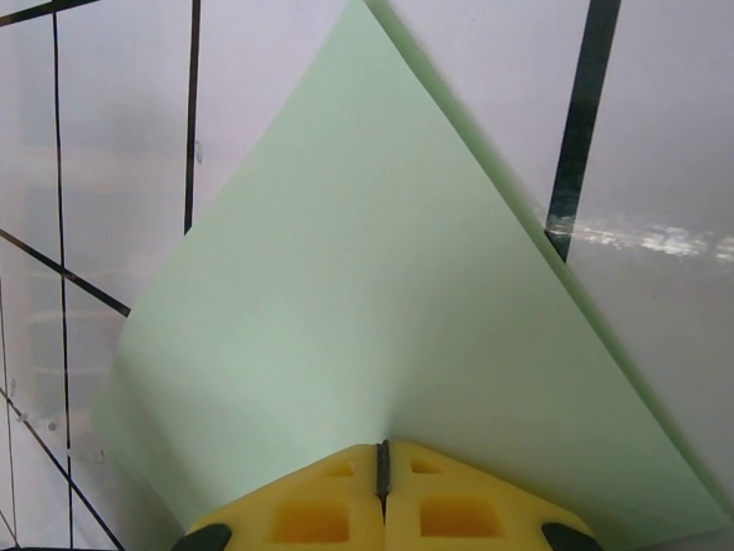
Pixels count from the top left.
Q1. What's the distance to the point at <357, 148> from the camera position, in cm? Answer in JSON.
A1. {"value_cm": 9}

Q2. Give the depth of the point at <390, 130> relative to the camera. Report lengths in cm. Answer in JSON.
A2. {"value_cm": 9}

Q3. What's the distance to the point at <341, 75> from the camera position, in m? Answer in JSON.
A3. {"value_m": 0.09}

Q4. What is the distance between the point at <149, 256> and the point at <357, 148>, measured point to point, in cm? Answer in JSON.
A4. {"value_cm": 9}

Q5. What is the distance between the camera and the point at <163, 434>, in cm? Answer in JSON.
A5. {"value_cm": 16}

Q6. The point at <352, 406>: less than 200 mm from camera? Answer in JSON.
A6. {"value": true}

